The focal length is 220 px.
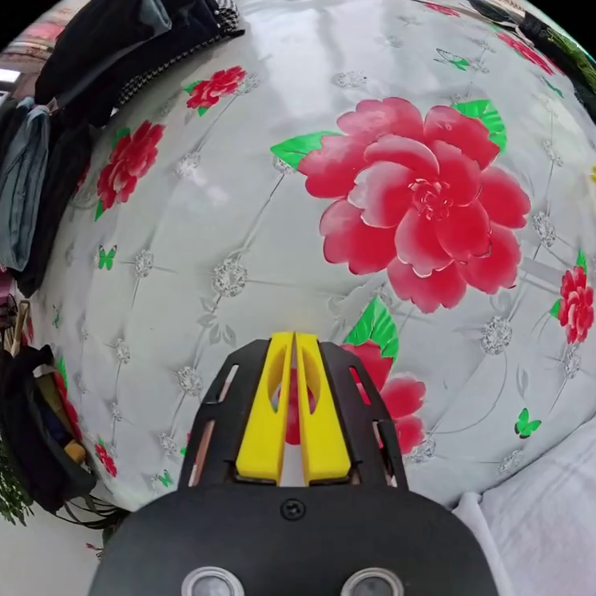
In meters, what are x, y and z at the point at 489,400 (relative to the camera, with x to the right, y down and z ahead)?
(0.173, 0.084, 0.142)

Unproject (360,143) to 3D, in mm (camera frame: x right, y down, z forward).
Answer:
(54, -138, 171)

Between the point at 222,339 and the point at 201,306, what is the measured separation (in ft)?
0.127

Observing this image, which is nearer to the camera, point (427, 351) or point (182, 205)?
point (427, 351)

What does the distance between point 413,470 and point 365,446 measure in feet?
0.567

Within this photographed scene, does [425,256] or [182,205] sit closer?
[425,256]

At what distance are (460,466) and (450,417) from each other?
63 mm

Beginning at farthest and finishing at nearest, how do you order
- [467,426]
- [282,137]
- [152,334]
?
1. [152,334]
2. [282,137]
3. [467,426]

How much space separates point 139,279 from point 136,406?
0.176 m

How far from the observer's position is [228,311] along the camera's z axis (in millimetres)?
201

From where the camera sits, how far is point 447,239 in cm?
15.5

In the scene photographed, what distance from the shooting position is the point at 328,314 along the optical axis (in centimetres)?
17.8

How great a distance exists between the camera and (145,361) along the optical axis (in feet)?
0.759

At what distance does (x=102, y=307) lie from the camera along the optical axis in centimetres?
25.3

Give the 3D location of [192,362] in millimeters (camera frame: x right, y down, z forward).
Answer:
(-110, 64, 212)

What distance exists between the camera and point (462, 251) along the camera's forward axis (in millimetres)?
152

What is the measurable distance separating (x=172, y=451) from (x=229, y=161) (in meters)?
0.355

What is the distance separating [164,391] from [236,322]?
0.139 metres

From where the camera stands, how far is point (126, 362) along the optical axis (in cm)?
24.1

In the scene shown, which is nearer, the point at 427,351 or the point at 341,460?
the point at 341,460

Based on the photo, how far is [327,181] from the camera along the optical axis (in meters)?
0.178

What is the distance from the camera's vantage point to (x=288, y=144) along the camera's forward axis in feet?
0.613

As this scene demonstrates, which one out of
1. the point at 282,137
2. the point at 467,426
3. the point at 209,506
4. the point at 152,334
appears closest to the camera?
the point at 209,506
